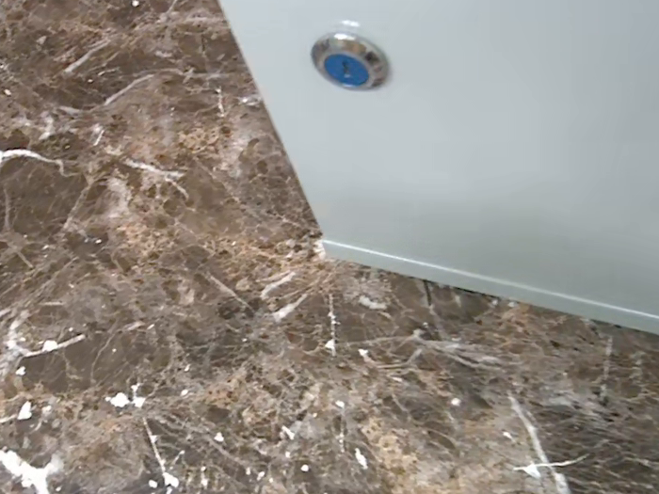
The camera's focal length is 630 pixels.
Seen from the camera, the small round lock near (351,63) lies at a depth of 8.2 inches.
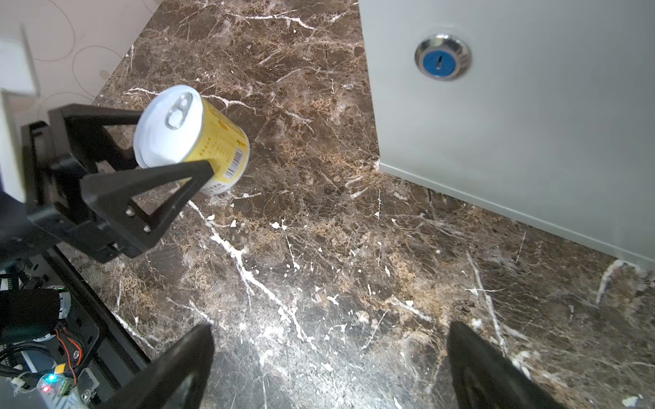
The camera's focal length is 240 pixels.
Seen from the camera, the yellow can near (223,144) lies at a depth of 8.4 inches.
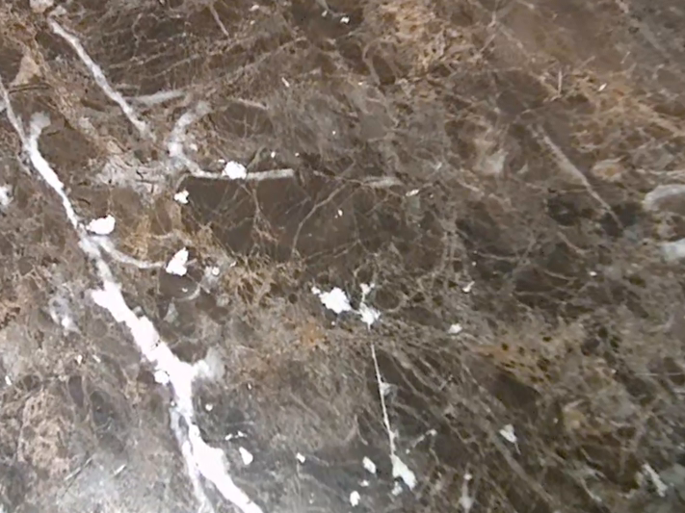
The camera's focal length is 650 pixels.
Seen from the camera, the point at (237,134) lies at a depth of 9.8 inches.
